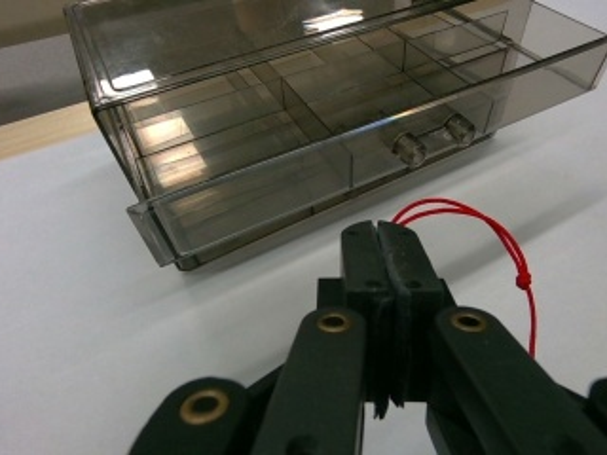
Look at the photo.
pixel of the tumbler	Not in the image
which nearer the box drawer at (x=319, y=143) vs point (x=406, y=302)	Point (x=406, y=302)
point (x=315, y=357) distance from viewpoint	6.4 centimeters
